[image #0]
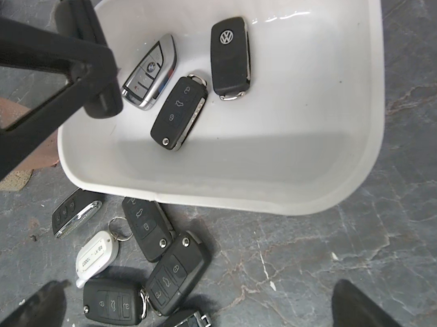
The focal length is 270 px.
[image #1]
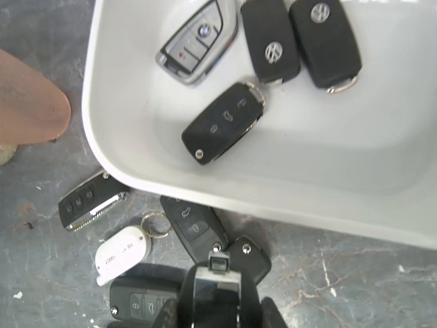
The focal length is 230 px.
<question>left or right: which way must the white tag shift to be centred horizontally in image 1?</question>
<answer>right</answer>
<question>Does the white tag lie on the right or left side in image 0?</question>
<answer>left</answer>
